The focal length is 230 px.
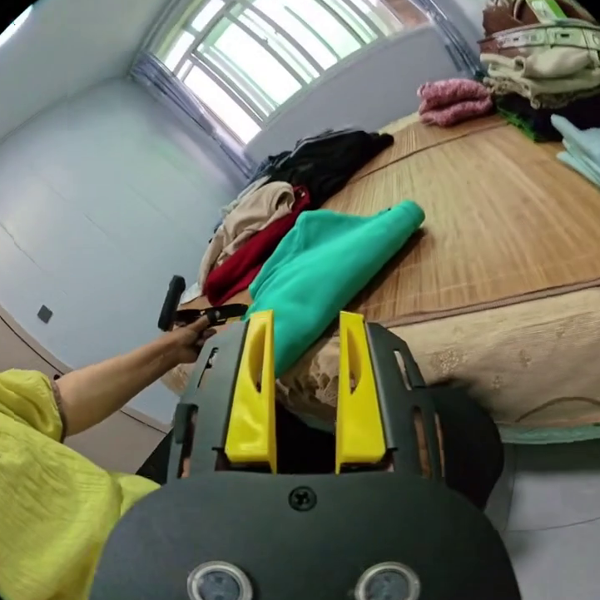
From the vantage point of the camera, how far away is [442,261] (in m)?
0.339

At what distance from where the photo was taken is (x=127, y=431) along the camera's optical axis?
150.8 centimetres

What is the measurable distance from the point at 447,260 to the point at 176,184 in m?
3.055

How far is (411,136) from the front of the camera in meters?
0.949

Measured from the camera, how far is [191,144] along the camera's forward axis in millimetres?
2649

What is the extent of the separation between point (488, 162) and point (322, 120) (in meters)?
2.425

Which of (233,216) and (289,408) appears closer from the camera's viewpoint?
(289,408)

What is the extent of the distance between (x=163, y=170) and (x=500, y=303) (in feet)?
10.738

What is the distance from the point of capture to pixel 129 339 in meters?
1.786

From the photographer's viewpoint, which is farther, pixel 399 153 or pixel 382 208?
pixel 399 153

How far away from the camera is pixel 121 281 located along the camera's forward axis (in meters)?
1.833

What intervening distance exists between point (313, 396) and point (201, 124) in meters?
3.676

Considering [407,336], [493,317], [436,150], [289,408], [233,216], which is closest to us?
[493,317]

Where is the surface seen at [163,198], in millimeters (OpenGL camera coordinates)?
(-1576, 1196, -2293)

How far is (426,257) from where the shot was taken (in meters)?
0.371

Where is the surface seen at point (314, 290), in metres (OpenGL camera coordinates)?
(0.024, 0.016, -0.397)

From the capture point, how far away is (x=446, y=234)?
0.374 m

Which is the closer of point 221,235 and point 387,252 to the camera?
point 387,252

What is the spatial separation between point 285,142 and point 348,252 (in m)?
2.874

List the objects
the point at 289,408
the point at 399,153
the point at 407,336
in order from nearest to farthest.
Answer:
1. the point at 407,336
2. the point at 289,408
3. the point at 399,153

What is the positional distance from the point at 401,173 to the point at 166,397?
247.7 cm

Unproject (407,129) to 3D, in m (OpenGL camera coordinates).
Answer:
(0.633, 1.049, -1.103)

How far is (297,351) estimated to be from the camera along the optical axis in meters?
0.394
